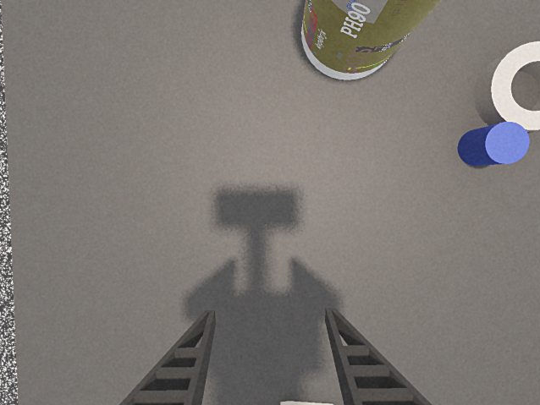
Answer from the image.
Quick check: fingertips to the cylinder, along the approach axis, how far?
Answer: 118 mm.
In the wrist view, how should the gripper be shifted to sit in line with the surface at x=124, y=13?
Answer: Left 108 mm / up 120 mm.
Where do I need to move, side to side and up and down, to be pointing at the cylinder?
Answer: Right 142 mm / up 35 mm.
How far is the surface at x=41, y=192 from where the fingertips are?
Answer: 239 mm.
